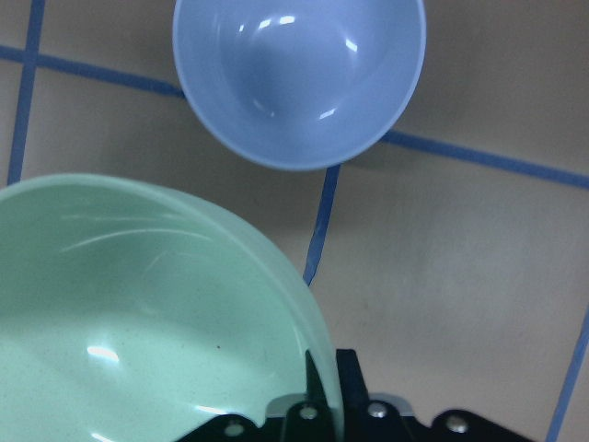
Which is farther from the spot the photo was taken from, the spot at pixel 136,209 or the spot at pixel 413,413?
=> The spot at pixel 136,209
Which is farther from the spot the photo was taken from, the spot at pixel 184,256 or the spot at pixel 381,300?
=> The spot at pixel 381,300
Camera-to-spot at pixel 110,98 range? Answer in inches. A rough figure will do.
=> 13 inches
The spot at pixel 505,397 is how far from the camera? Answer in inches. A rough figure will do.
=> 14 inches
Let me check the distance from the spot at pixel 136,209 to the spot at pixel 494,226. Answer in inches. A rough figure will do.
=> 11 inches
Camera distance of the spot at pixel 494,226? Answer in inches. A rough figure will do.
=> 14 inches
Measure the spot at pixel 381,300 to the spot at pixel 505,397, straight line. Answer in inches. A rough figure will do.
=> 5 inches
